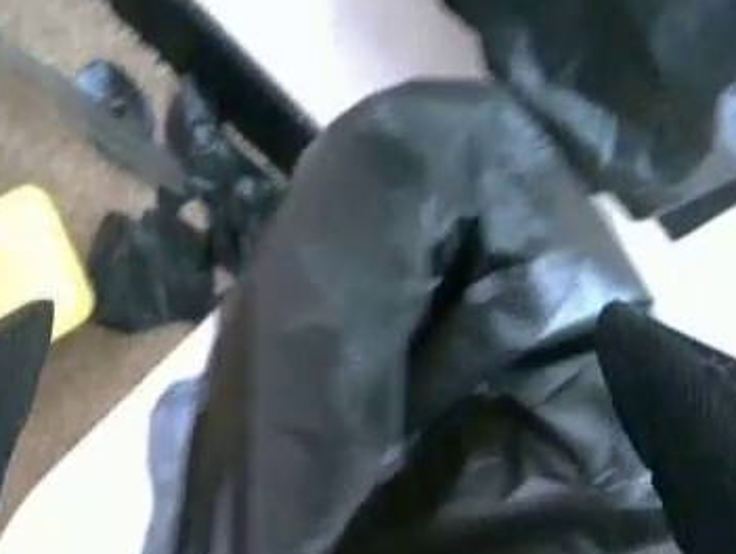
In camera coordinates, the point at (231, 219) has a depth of 51.1 centimeters.
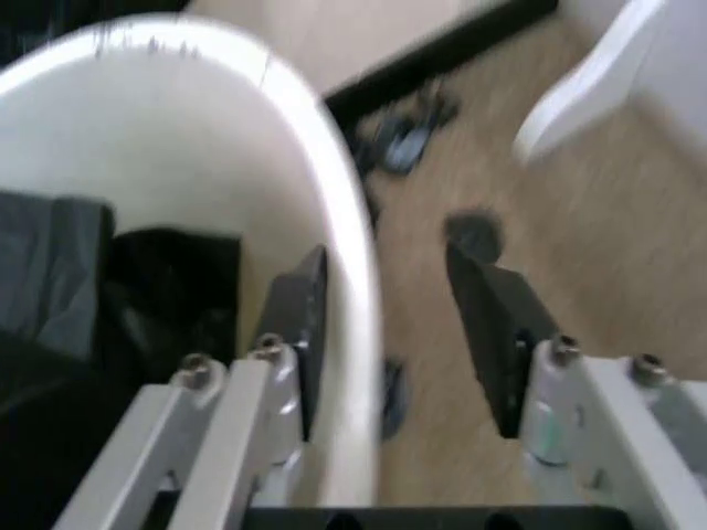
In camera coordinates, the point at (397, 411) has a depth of 34.6 centimeters.
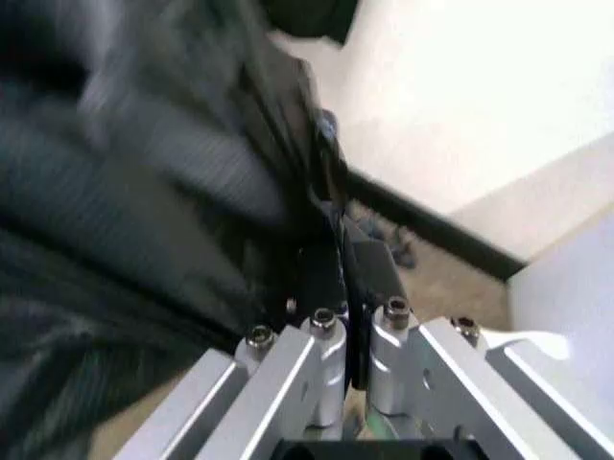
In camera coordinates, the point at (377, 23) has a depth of 35.1 centimeters.
